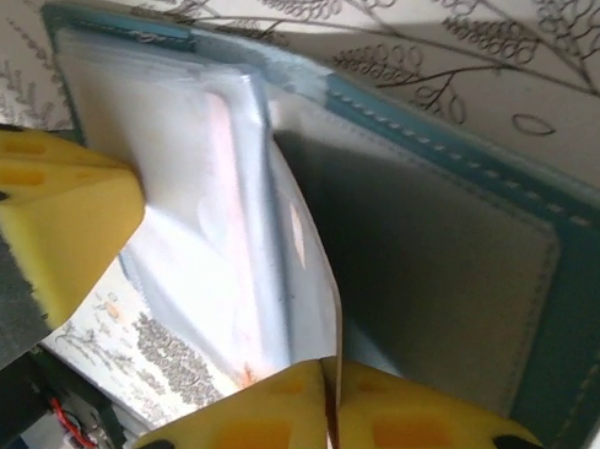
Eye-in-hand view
Q1. Say which is more distant from the camera: the point at (84, 10) or the grey-blue inner panel at pixel (459, 263).
A1. The point at (84, 10)

Q2. Quick one: depth of the point at (325, 277)? Report lengths in mm. Roughly is fine.
A2. 107 mm

Q3. Can you tell if the point at (550, 199) is closer to the camera than the point at (14, 367)?
A3. Yes

Q4. The grey-blue inner panel at pixel (459, 263) from the point at (325, 277), distance? Report lengths in mm. Roughly is fine.
A4. 29 mm

Q5. Which is more close to camera, the point at (221, 248) or the point at (285, 434)?
A5. The point at (285, 434)

Q6. Give me the range from the camera to the point at (481, 48). Report lengths in mm. Roughly is fine.
A6. 72 mm

